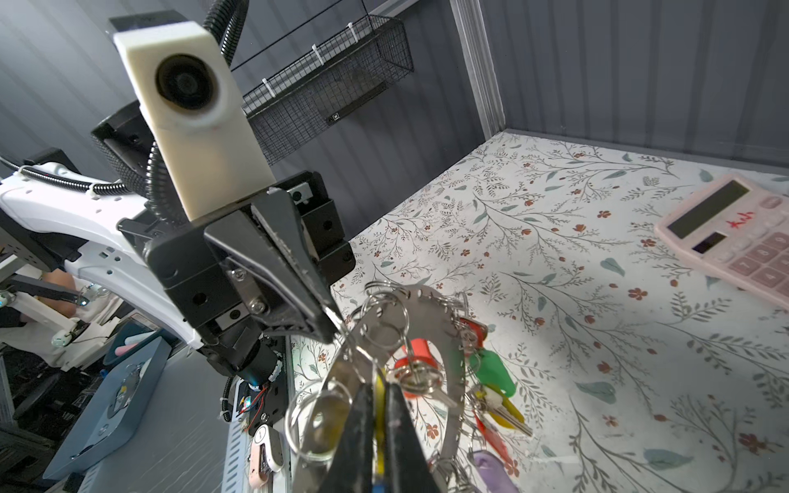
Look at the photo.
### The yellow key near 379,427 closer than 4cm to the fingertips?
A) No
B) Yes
B

